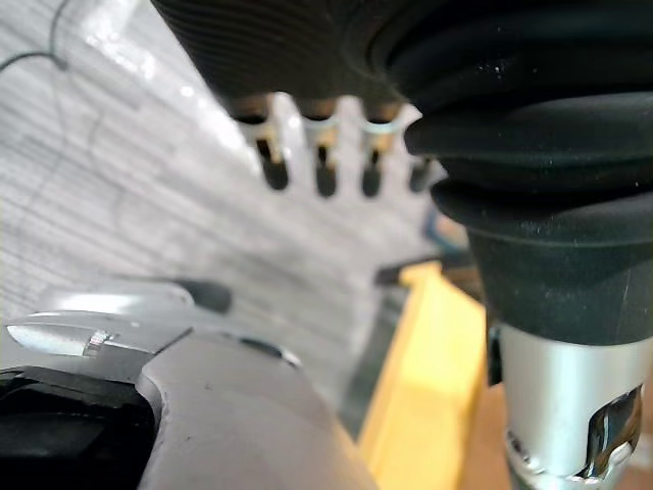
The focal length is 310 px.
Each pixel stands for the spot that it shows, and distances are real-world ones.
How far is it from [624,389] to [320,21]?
0.105 metres

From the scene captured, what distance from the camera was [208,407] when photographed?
9.7 cm

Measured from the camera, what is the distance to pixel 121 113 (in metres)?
0.484

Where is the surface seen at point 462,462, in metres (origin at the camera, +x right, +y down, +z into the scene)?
(0.183, 0.304, 0.448)

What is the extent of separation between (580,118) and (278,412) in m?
0.112

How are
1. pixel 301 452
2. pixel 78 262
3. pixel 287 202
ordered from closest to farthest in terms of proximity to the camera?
pixel 301 452, pixel 78 262, pixel 287 202

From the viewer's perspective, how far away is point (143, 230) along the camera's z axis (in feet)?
1.550

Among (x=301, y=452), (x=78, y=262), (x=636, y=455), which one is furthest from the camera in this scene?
(x=78, y=262)

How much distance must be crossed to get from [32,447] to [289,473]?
0.390 feet

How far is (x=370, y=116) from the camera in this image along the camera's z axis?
0.411 ft

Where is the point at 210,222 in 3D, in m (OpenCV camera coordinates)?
(-0.211, -0.053, 0.517)

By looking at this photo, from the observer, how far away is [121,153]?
476mm

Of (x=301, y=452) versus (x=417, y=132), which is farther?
(x=301, y=452)

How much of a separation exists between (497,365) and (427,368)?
406mm

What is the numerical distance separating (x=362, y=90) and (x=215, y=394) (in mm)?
114

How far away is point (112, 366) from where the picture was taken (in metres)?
0.145

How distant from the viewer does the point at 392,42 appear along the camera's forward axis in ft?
0.211

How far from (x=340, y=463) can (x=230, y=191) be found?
0.515 metres

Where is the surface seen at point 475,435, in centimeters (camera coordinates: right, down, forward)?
(20.5, 26.7, 45.3)

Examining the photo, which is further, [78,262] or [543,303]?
[78,262]

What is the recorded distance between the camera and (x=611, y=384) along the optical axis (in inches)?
2.61

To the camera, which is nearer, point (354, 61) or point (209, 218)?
point (354, 61)

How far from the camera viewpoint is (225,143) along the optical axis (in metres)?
0.550
